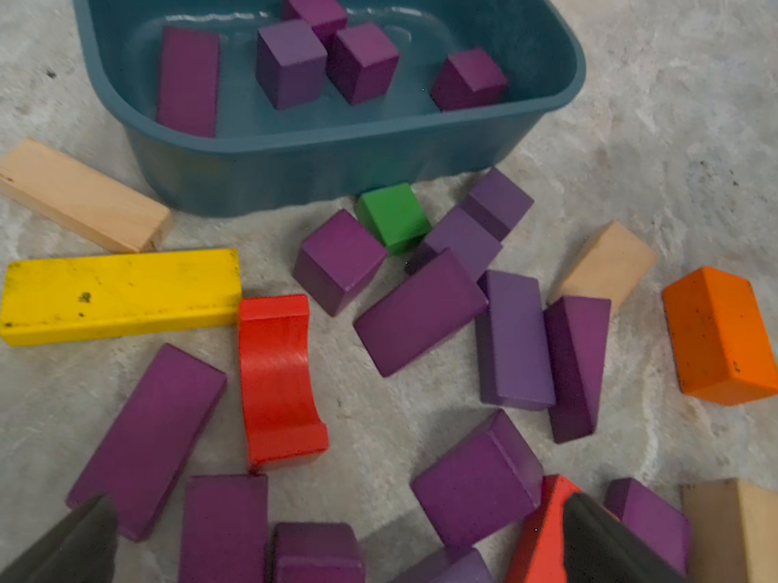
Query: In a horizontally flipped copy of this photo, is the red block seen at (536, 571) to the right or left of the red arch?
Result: left
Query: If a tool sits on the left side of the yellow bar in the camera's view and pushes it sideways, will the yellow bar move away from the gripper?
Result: no
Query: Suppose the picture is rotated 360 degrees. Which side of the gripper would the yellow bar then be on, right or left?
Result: left
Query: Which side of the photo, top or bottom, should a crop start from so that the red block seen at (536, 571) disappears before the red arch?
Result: bottom
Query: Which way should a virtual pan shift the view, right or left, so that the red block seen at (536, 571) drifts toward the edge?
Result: left
